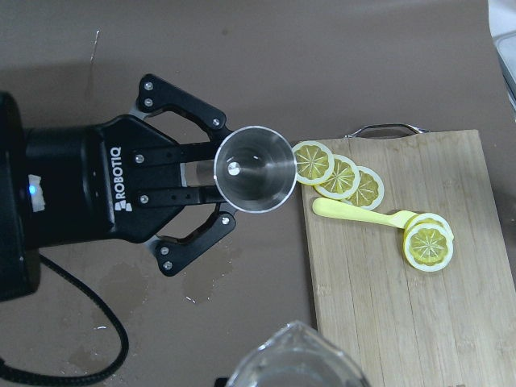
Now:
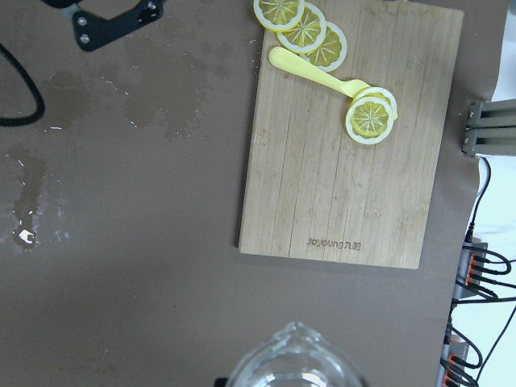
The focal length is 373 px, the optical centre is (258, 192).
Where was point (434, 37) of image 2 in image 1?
[459, 157]
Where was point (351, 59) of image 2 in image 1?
[390, 193]
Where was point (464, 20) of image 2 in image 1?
[481, 136]
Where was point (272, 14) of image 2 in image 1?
[307, 171]
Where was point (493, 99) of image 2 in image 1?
out of view
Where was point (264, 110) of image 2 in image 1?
[320, 260]
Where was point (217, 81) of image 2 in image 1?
[267, 241]
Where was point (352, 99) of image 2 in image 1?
[404, 230]
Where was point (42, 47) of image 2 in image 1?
[99, 246]
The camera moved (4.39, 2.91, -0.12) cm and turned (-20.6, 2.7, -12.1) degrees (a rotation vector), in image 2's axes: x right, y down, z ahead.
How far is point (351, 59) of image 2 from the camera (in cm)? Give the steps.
Same point in image 1: (390, 193)
Lens distortion: small
With the camera's turn undone = (390, 193) rotated by (20.6, -2.7, 12.1) degrees = (388, 83)
Parallax in x = 388 - 351 = 37 px
Pixels from centre = 388 - 258 = 130 px
Depth = (focal length * move right - pixels from centre * move ahead) / parallax = (373 * 4.39 - 130 * (-0.12)) / 37 = (1637.47 - (-15.6)) / 37 = 1653.07 / 37 = 44.7 cm
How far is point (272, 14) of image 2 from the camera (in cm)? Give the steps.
Same point in image 1: (307, 171)
Lens distortion: small
With the camera's turn undone = (307, 171) rotated by (20.6, -2.7, 12.1) degrees = (311, 39)
Parallax in x = 311 - 272 = 39 px
Pixels from centre = 311 - 258 = 53 px
Depth = (focal length * move right - pixels from centre * move ahead) / parallax = (373 * 4.39 - 53 * (-0.12)) / 39 = (1637.47 - (-6.36)) / 39 = 1643.83 / 39 = 42.1 cm
